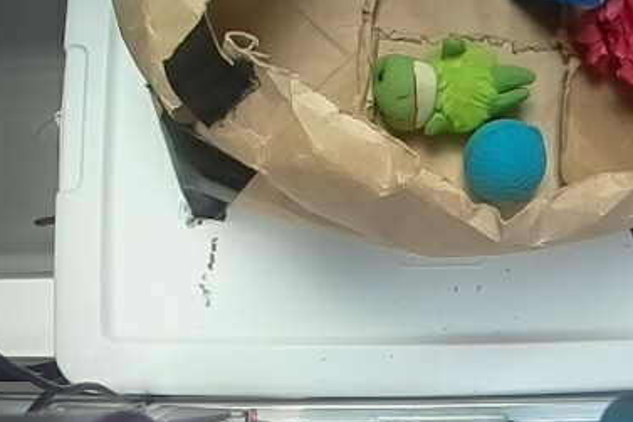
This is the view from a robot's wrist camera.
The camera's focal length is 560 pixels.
Looking at a transparency of this image from the side where it reads correctly, is the blue ball located at 506,148 to the right or left? right
Would cropping away the left half of the photo leave the green plush toy located at 454,91 in it? yes
